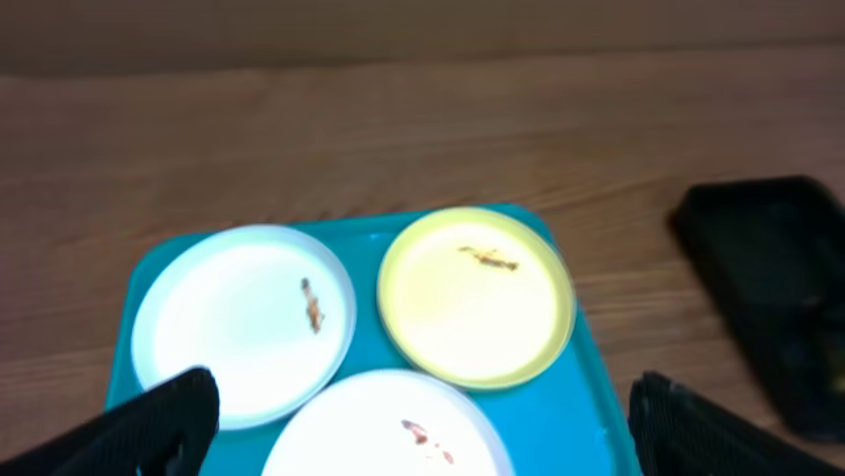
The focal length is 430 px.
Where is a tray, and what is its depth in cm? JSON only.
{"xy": [589, 396], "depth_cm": 38.5}
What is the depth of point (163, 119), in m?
0.513
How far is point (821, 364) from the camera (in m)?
0.421
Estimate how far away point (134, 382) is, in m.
0.353
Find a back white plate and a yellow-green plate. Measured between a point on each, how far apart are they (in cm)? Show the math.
Back white plate: pixel (244, 324), depth ≈ 38.9 cm
Yellow-green plate: pixel (477, 298), depth ≈ 42.6 cm
Offset across the image ≈ 21.7 cm
Depth offset = 42.6 - 38.9 = 3.7 cm
Straight-line distance = sqrt(offset across the image^2 + depth offset^2) = sqrt(21.7^2 + 3.7^2) = 22.0 cm
